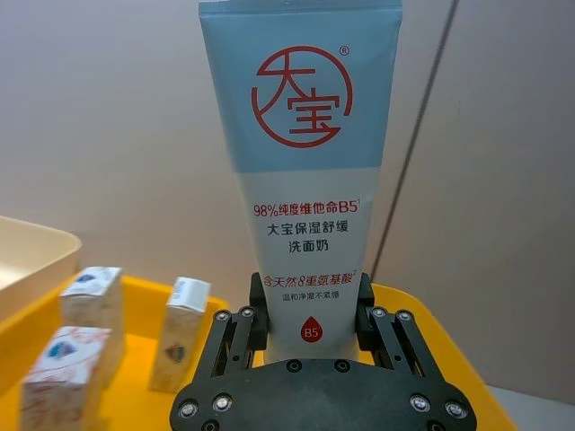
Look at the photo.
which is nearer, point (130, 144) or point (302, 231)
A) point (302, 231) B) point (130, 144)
A) point (302, 231)
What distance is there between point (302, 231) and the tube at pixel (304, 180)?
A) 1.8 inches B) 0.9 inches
B) 0.9 inches
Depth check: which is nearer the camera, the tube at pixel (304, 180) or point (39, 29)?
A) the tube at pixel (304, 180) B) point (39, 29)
A) the tube at pixel (304, 180)
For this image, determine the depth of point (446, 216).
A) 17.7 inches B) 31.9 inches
A) 17.7 inches
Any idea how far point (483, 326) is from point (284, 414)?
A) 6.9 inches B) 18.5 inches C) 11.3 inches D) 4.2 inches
B) 18.5 inches
